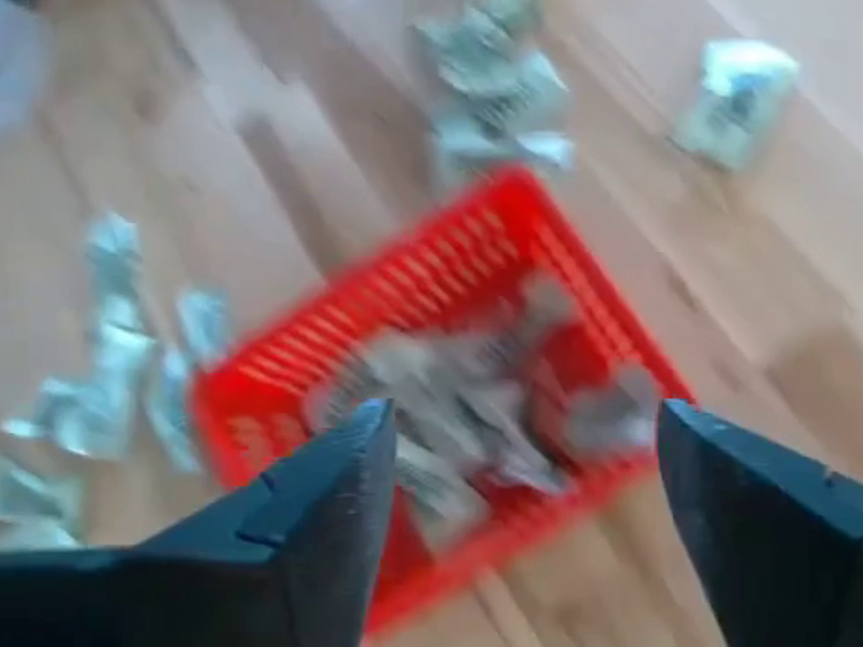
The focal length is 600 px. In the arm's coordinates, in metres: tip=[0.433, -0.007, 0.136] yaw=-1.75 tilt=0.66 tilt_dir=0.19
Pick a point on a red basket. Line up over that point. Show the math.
Red basket: pixel (454, 265)
Where the gripper would land: (590, 447)
Error right in the image ≈ -0.051 m
Error up in the image ≈ 0.073 m
Image right, in the arm's axes = (cos(yaw), sin(yaw)) = (cos(-1.75), sin(-1.75)) = (-0.178, -0.984)
Image up, in the arm's axes = (-sin(yaw), cos(yaw)) = (0.984, -0.178)
Move = error right × image right + error up × image up = -0.051 × (-0.178, -0.984) + 0.073 × (0.984, -0.178) = (0.081, 0.037) m
New position = tip + move = (0.433, -0.007) + (0.081, 0.037) = (0.514, 0.030) m
Length of the move = √(0.081² + 0.037²) = 0.089 m
Lined up before the move (within 0.02 m)? 0.089 ≥ 0.02, so no
